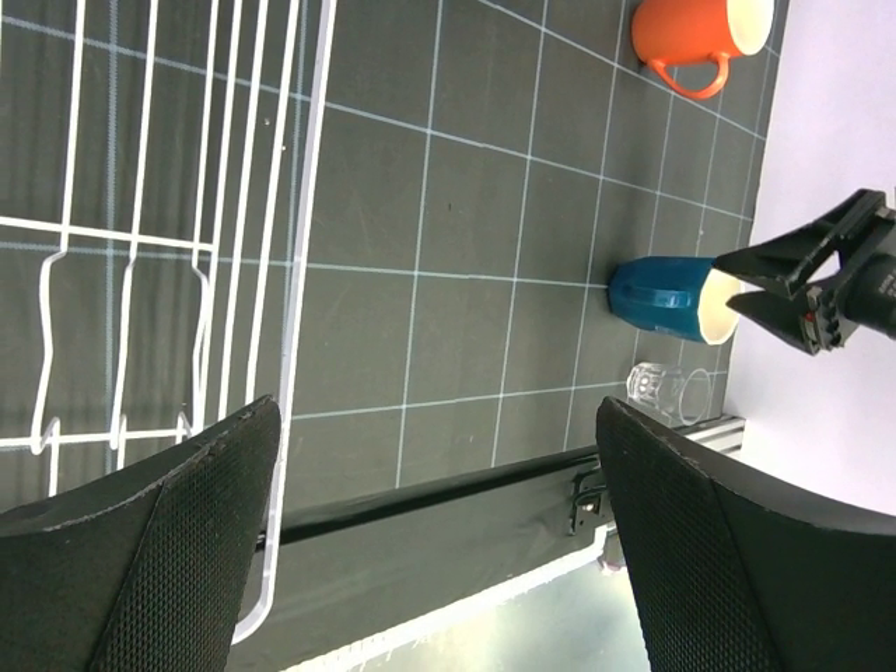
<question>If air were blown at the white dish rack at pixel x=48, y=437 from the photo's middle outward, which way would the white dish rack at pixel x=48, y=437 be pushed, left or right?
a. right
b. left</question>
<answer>b</answer>
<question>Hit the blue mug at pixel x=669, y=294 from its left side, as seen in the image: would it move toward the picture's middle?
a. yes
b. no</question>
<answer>b</answer>
